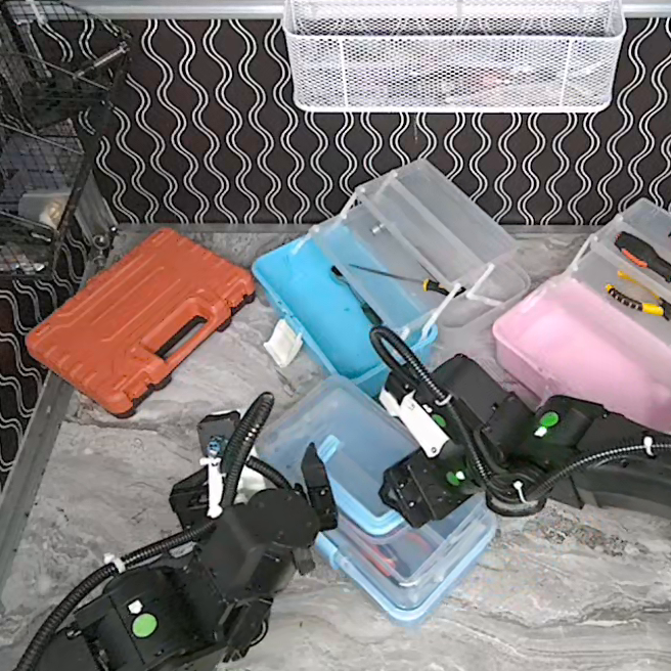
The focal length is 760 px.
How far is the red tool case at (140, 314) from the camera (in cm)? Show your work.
Edges: (104, 272), (176, 355)
True size ≈ 16.3 cm
Size in pixels = √((176 − 104)² + (355 − 272)²) = 110 px
Depth = focal length × true size ÷ size in pixels = 760 × 16.3 ÷ 110 = 112.6 cm
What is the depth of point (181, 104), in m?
1.10
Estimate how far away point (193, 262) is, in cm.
111.3
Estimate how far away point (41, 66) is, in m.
1.00
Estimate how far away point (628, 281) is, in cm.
102.9
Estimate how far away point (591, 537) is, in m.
0.91
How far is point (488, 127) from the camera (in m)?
1.13
